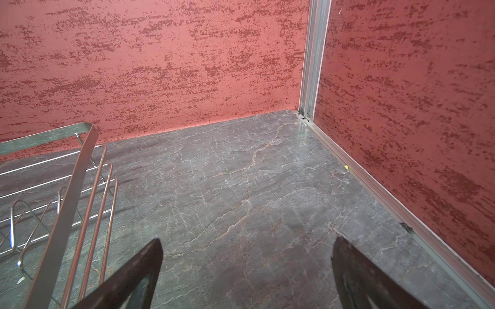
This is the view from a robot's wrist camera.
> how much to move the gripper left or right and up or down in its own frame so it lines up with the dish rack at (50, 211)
11.8 in to the left, then 4.5 in down
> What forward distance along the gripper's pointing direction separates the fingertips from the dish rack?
about 5.6 in
